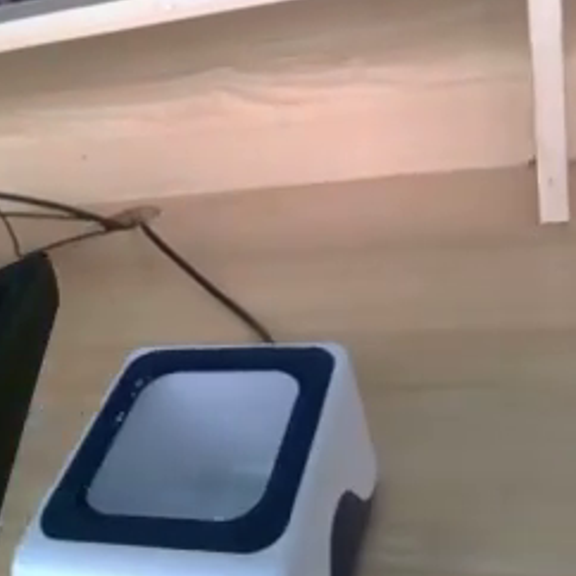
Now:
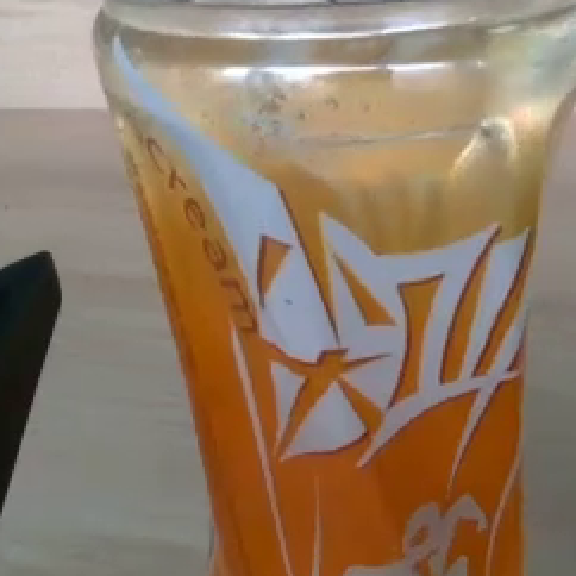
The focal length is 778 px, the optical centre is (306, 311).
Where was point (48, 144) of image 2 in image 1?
[359, 213]
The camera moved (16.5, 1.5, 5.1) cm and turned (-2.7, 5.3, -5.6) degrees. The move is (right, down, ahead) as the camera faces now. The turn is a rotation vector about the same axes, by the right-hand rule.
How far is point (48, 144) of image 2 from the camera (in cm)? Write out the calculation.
Match in image 1: (359, 213)
Lens distortion: small
With the camera's turn undone = (359, 213) rotated by (2.7, -5.3, 5.6) degrees = (298, 178)
Disparity in x = 298 - 48 = 250 px
Pixels from centre = 298 - 306 = -8 px
Depth = (focal length · move right - pixels from centre · move ahead) / disparity = (778 · 16.5 - (-8) · 5.1) / 250 = (12837 - (-40.8)) / 250 = 12877.8 / 250 = 51.5 cm
